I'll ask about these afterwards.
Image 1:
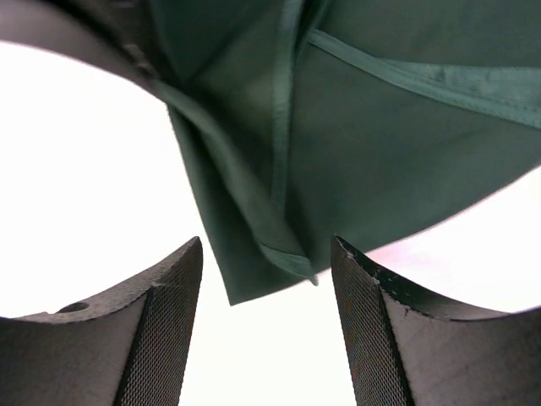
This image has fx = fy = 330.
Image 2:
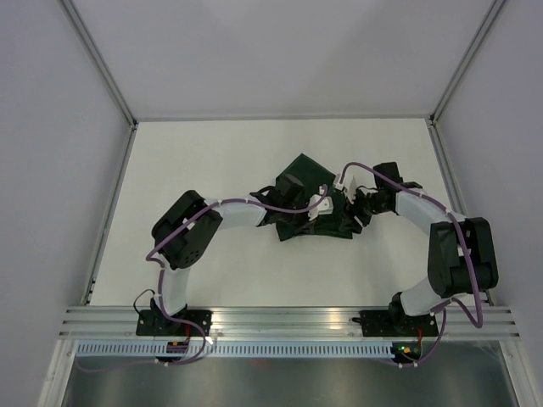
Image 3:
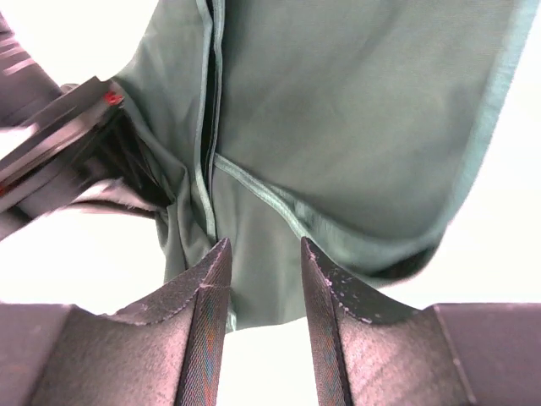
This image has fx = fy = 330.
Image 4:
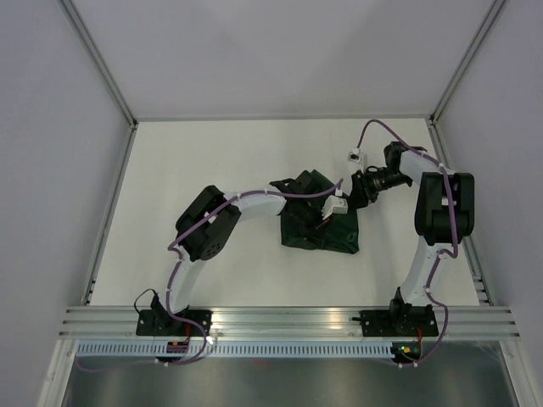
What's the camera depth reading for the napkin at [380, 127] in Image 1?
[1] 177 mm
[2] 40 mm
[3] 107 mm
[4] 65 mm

[1]

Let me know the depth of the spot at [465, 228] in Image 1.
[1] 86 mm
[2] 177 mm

[2]

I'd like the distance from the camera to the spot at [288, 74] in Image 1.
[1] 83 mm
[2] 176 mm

[2]

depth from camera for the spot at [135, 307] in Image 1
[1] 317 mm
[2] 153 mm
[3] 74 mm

[3]

